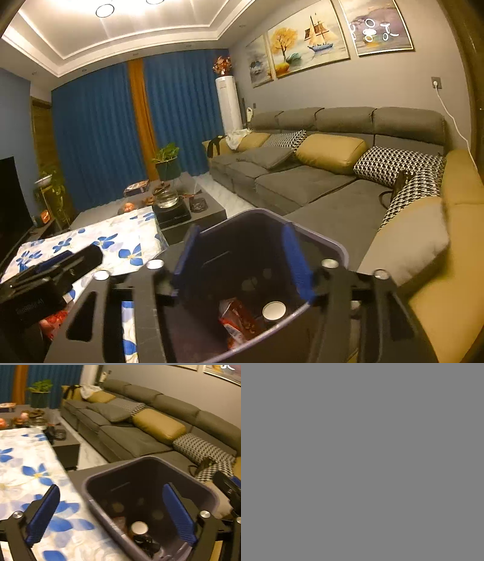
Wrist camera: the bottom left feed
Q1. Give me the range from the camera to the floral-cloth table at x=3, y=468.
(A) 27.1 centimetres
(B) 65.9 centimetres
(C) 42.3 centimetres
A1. A

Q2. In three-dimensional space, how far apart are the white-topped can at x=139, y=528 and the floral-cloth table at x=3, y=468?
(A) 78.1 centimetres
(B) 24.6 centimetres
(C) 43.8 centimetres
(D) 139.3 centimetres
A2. C

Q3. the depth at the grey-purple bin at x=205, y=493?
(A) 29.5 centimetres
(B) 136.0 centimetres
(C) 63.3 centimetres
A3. A

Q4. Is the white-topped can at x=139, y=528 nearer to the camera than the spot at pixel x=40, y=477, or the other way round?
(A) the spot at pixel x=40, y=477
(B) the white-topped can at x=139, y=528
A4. A

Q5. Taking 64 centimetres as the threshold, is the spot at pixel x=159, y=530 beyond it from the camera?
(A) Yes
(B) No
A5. B

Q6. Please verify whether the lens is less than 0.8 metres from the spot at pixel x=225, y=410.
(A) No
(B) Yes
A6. A

